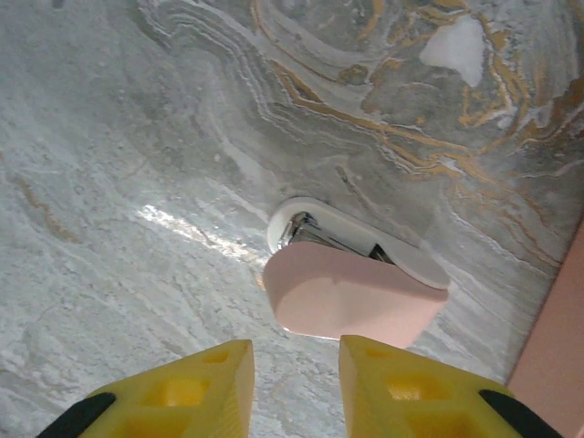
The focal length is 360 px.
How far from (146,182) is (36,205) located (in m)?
0.051

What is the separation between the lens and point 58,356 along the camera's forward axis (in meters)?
0.175

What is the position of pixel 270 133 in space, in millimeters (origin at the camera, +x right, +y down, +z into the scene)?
(-8, -31, 129)

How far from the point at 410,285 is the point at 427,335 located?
5.6cm

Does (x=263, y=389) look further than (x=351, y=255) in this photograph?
Yes

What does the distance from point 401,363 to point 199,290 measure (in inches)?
4.04

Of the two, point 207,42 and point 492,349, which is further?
point 492,349

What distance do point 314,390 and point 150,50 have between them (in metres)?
0.159

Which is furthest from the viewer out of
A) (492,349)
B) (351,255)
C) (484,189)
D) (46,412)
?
(46,412)

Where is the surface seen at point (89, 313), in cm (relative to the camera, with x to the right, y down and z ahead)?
(-9.5, 4.4, 16.4)

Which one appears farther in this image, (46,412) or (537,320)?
(46,412)

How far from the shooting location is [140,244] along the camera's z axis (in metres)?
0.149

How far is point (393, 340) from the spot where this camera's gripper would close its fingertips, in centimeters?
3.7

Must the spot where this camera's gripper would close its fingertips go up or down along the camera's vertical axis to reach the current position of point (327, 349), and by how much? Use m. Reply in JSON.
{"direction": "down", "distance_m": 0.023}

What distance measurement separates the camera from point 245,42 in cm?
11.9

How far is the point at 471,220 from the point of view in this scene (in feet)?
0.437

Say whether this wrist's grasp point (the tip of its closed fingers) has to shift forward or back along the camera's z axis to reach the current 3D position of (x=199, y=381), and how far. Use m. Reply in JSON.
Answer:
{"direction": "back", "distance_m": 0.022}

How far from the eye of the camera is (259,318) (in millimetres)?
157

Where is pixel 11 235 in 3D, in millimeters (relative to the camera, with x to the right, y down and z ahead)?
(-123, 7, 153)

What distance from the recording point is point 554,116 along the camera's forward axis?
0.118 metres

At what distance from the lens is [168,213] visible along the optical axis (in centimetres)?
14.3

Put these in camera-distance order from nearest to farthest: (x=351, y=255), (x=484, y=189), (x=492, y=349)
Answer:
(x=351, y=255), (x=484, y=189), (x=492, y=349)

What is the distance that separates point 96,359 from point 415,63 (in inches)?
7.55

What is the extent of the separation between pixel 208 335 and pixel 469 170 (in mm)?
129

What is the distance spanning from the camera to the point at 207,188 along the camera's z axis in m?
0.138

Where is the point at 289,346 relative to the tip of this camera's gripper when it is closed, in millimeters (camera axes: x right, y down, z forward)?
(-3, 22, 67)

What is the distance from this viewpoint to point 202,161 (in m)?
0.134
